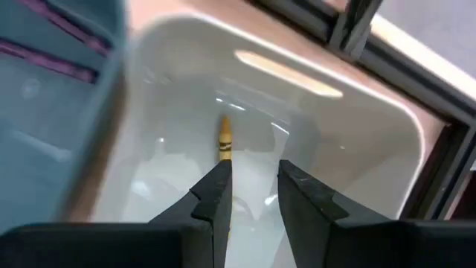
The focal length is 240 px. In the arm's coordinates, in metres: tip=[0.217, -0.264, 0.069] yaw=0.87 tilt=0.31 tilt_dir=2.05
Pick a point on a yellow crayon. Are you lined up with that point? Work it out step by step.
Yellow crayon: pixel (224, 139)
Going straight down, the gripper lands at: (240, 150)
Gap right in the picture ~ -0.012 m
Gap up in the picture ~ 0.008 m
Picture right, in the arm's axes = (cos(yaw), sin(yaw)) = (cos(0.87), sin(0.87)) = (0.645, 0.764)
Picture up, in the arm's axes = (-sin(yaw), cos(yaw)) = (-0.764, 0.645)
Move = gap right * picture right + gap up * picture up = -0.012 * (0.645, 0.764) + 0.008 * (-0.764, 0.645) = (-0.014, -0.004) m
New position = tip + move = (0.217, -0.264) + (-0.014, -0.004) = (0.203, -0.268) m
Distance to move = sqrt((-0.014)**2 + (-0.004)**2) = 0.015 m
Lined up (within 0.02 m)? 0.015 < 0.02, so yes
